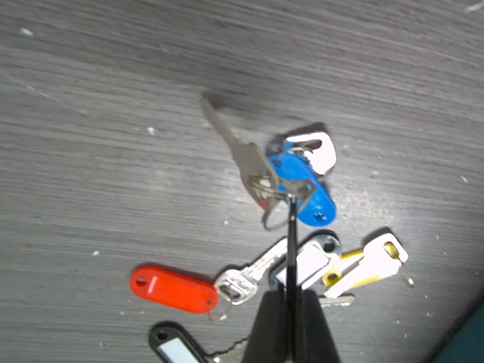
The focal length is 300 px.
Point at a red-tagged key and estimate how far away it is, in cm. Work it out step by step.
Location: (174, 290)
Endpoints: (131, 277), (217, 303)
Apparent span = √((217 − 131)² + (303 − 277)²) = 90 px
True span ≈ 4.9 cm
Distance = focal length × true span ÷ apparent span = 300 × 4.9 ÷ 90 = 16.3 cm
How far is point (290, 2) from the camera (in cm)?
12.0
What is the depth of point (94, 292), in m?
0.16
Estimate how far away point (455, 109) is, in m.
0.15
